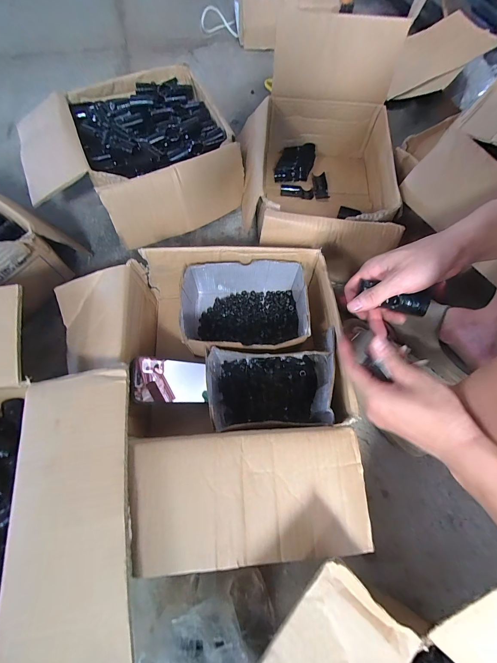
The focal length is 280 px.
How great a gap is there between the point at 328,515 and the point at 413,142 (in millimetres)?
760

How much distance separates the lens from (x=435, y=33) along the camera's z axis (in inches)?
32.42

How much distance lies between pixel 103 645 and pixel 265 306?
1.575 ft

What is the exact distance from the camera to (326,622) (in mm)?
269

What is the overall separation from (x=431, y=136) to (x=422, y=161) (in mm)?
187

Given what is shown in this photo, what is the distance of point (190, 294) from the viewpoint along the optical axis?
51.2 centimetres

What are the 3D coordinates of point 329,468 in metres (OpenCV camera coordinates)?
(0.099, 0.168, 0.349)

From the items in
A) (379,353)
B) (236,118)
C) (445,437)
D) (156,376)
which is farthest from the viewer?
(236,118)

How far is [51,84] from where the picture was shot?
92.1 cm

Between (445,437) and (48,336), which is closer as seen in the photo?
(445,437)

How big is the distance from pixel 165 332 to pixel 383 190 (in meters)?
0.564

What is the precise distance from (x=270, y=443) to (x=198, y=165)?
0.544 m

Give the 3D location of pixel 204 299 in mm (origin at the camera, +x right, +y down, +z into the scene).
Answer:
(-89, -66, 570)

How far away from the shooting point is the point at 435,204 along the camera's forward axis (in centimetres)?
51.6

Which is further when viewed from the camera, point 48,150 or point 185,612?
point 48,150

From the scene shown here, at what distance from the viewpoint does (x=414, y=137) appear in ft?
2.014

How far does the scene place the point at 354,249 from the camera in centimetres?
53.5

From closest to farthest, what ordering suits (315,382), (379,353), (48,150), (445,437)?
1. (445,437)
2. (379,353)
3. (315,382)
4. (48,150)

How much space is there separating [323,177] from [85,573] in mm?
840

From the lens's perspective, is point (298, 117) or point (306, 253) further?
point (298, 117)

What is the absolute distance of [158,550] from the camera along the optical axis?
0.319 metres

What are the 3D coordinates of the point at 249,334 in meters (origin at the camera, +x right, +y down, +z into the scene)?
(0.003, 0.004, 0.526)

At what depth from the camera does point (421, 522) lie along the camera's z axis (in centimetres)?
45.2
